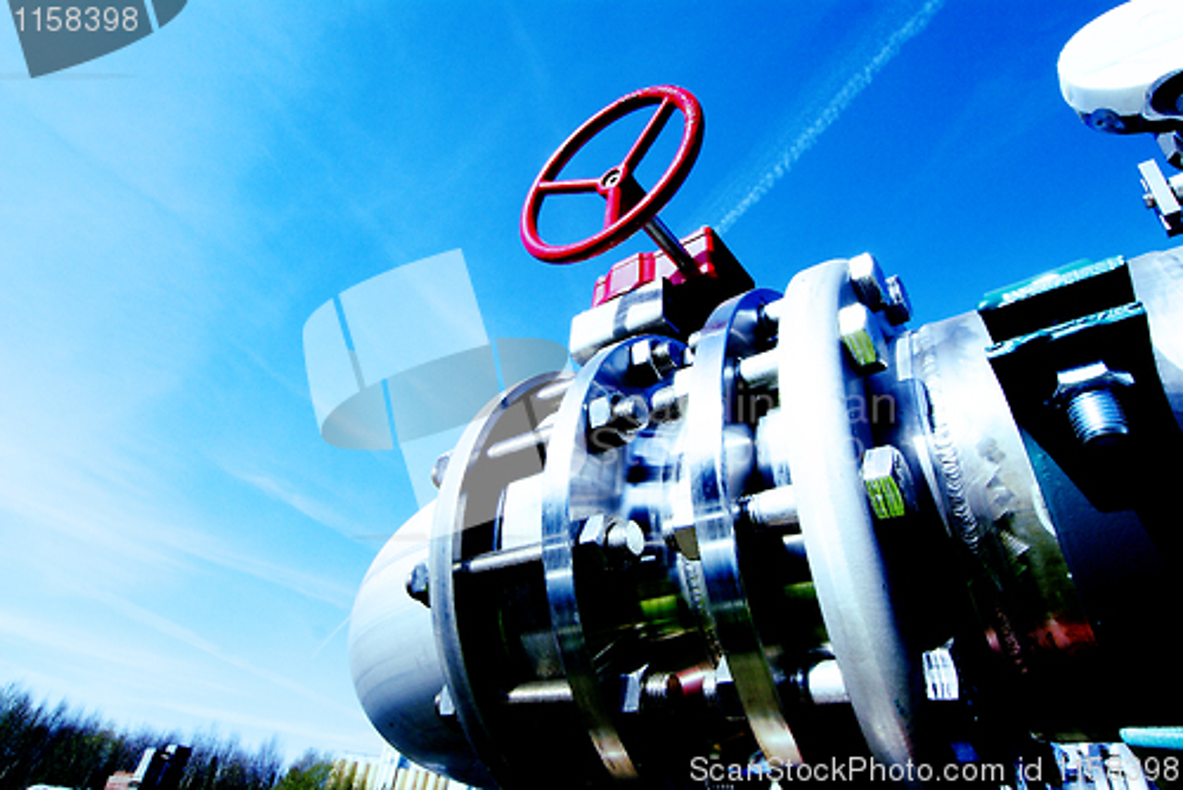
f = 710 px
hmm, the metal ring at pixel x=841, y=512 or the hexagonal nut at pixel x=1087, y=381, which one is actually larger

the metal ring

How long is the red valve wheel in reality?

~279 mm

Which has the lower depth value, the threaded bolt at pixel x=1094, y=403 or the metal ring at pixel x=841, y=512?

the threaded bolt

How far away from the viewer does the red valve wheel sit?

~899 mm

